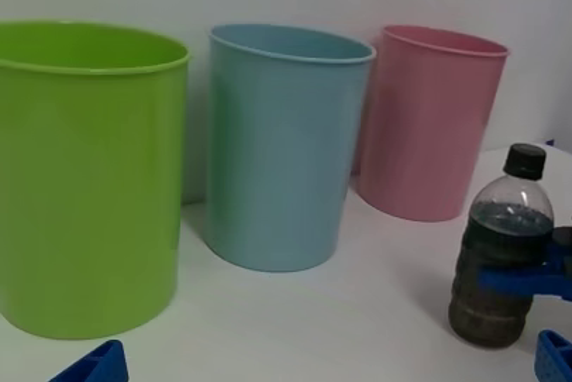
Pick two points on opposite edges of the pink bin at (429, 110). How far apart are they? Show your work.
True span ≈ 24.4 cm
Opposite edges: (401, 217), (448, 31)
Apparent span = sqrt((448 - 401)^2 + (217 - 31)^2) = 192 px
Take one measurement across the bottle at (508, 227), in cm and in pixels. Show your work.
True span ≈ 17.1 cm
Opposite edges: (479, 345), (529, 145)
Apparent span = sqrt((529 - 479)^2 + (345 - 145)^2) = 206 px
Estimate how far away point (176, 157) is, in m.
0.407
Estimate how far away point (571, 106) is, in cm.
106.1
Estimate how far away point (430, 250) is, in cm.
61.0
